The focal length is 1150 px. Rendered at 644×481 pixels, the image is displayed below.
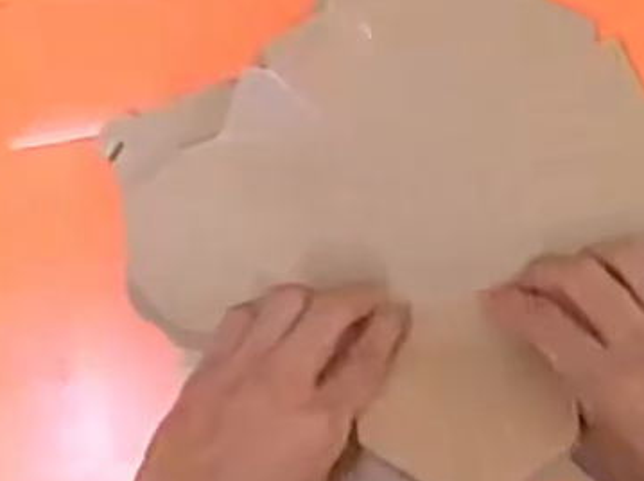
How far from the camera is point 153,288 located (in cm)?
58.2

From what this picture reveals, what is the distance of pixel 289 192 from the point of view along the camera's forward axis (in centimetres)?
57.7

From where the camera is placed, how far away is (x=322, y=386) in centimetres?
49.6

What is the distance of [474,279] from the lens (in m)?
0.56

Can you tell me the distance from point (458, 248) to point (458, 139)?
0.05 meters

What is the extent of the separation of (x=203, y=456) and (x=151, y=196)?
15.2 centimetres

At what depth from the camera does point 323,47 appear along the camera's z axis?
56.5 cm

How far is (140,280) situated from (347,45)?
0.507 ft

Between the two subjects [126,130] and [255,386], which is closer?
[255,386]

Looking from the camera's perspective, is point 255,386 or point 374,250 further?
point 374,250

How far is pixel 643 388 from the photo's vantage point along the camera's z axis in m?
0.48

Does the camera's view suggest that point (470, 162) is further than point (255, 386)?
Yes

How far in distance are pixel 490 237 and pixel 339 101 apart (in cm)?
9.9

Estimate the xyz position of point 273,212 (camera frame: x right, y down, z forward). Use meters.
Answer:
(-0.024, -0.014, 0.578)

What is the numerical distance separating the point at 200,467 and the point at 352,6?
9.08 inches

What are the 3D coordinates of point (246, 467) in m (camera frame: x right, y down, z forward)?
(-0.032, 0.095, 0.484)

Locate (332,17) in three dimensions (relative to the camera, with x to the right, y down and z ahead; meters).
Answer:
(0.005, -0.107, 0.563)

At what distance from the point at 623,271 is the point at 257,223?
0.18m

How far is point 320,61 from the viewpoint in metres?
0.57

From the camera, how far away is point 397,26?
55.9cm

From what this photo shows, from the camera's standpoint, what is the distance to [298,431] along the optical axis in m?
0.49
